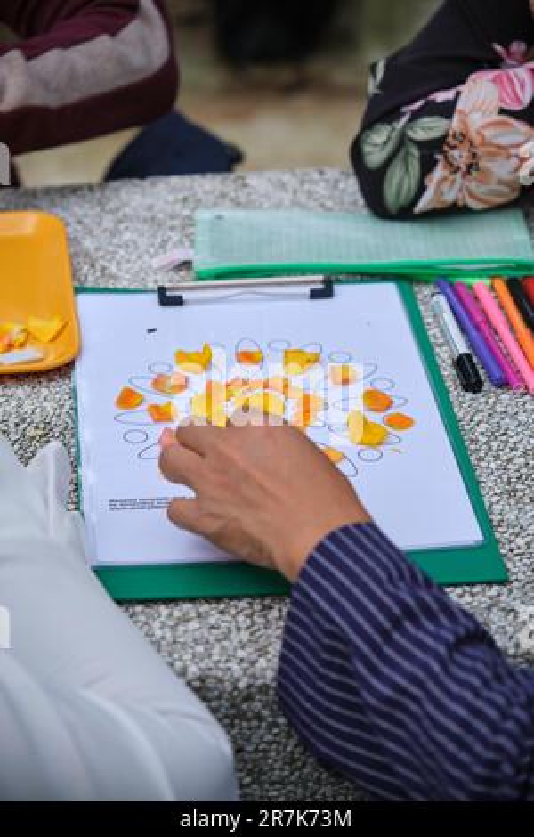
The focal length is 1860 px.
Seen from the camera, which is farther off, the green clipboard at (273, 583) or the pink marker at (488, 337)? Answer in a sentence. That would be the pink marker.
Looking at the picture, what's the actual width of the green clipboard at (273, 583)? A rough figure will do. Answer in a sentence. It measures about 21 cm.
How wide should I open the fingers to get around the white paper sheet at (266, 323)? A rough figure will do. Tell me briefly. 21 cm wide.
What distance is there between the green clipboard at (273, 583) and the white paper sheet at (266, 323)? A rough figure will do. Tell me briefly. Roughly 23 cm.
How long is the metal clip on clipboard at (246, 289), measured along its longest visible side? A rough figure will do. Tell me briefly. Around 11 cm long.
